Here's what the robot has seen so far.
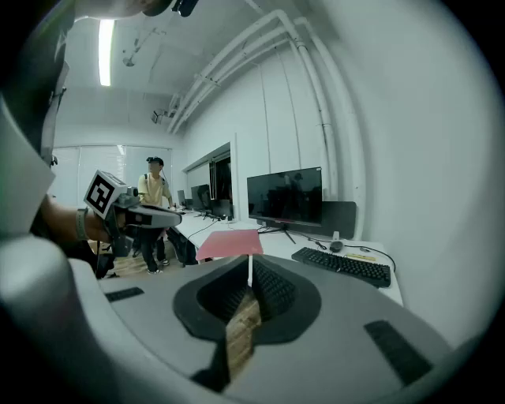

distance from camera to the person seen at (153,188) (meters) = 1.459
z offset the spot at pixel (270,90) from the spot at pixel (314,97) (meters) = 0.332
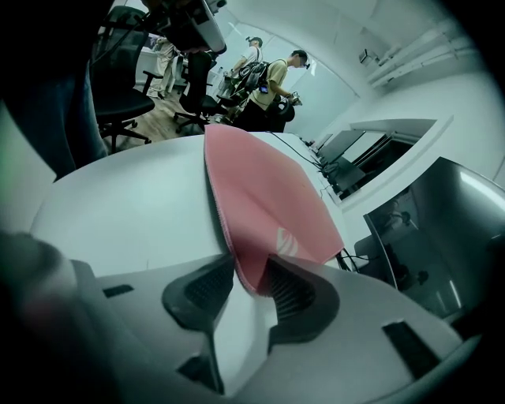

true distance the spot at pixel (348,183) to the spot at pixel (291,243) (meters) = 0.813
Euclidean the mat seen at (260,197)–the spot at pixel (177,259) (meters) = 0.143
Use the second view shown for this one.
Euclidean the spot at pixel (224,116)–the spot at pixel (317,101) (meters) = 2.060
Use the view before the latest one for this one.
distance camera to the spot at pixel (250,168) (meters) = 1.307
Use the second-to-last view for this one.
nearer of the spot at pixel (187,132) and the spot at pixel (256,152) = spot at pixel (256,152)
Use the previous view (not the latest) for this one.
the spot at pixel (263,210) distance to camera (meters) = 0.960
